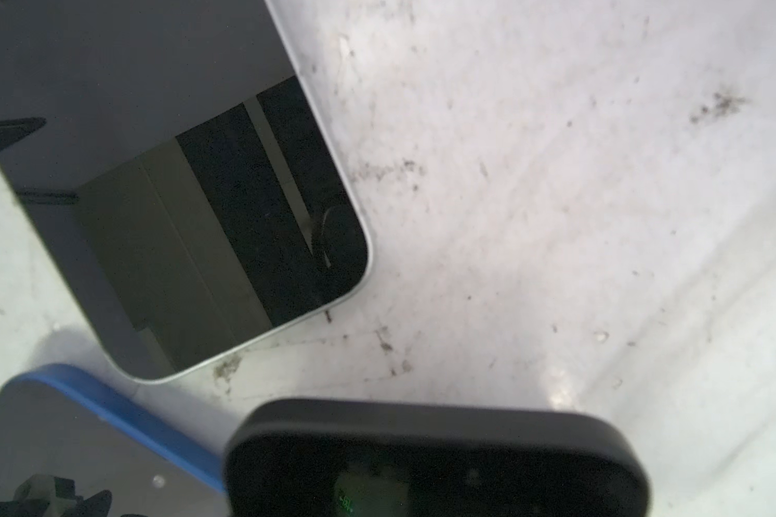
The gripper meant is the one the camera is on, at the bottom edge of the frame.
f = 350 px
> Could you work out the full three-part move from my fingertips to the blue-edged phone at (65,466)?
9.3 cm left, 0.8 cm up and 0.2 cm back to reach the blue-edged phone at (65,466).
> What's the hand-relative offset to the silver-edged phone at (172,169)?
6.0 cm left, 7.4 cm up and 2.2 cm forward in the gripper frame.
